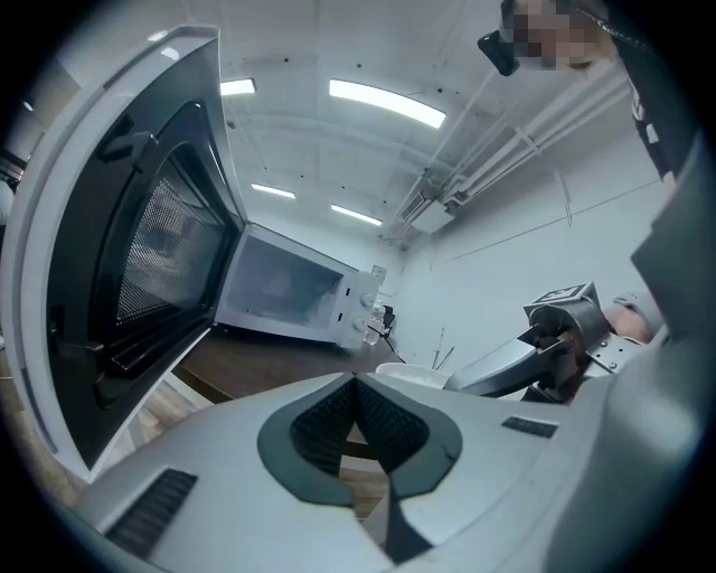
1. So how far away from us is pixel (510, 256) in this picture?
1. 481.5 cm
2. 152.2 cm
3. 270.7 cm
2
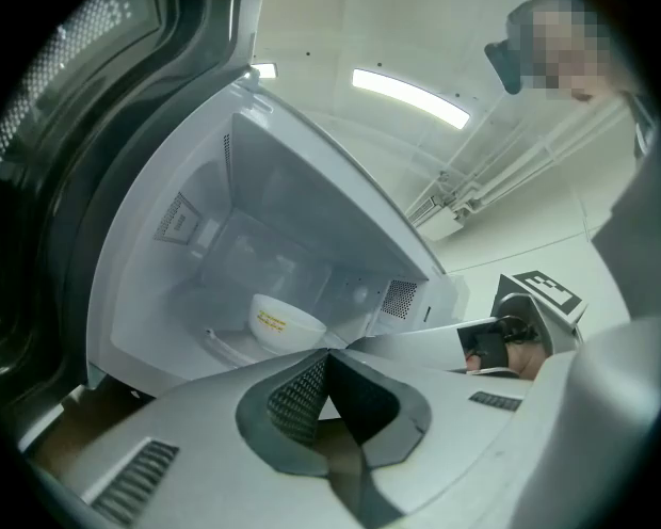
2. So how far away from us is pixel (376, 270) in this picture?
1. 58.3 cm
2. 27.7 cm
2
